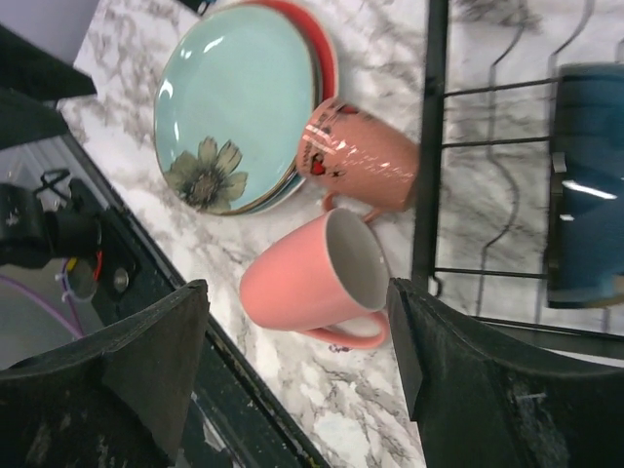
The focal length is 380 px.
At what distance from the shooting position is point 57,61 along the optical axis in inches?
11.23

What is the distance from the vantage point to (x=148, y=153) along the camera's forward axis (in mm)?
482

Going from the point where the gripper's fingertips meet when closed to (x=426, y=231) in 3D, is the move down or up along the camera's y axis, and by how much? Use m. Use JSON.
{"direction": "up", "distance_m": 0.023}

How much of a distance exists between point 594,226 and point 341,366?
0.791 ft

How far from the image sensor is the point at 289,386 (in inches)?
14.45

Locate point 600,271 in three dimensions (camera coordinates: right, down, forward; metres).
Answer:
(0.118, 0.014, 0.156)

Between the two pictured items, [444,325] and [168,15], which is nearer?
[444,325]

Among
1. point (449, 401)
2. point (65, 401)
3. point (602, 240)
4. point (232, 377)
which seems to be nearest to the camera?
point (65, 401)

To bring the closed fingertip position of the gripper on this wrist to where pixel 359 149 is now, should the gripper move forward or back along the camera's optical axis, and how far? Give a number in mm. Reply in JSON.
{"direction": "forward", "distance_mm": 121}

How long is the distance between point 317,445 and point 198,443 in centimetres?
15.3

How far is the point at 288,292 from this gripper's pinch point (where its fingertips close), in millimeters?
131

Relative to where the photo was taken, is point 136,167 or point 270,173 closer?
point 270,173

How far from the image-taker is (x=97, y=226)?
51.1 centimetres

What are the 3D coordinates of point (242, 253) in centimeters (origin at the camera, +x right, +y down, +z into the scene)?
(-7.6, 1.8, 40.0)

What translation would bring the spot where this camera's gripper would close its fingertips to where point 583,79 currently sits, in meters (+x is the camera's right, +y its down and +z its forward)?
(0.120, -0.086, 0.011)

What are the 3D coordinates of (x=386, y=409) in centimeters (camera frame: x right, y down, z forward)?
(6.0, 14.4, 31.8)

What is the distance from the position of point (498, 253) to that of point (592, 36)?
0.158 meters

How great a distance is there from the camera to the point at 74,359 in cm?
7.4

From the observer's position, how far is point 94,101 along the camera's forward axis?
54.9 centimetres

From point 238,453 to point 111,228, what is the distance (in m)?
0.326

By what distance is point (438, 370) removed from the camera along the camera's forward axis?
0.301 feet

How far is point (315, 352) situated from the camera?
354mm

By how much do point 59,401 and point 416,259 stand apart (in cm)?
21.1

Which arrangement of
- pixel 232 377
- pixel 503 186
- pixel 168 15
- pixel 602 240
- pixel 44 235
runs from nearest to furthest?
pixel 602 240 < pixel 503 186 < pixel 232 377 < pixel 44 235 < pixel 168 15

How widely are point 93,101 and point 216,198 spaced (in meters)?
0.329

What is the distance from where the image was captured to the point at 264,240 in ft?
1.269

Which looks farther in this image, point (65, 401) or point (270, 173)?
point (270, 173)
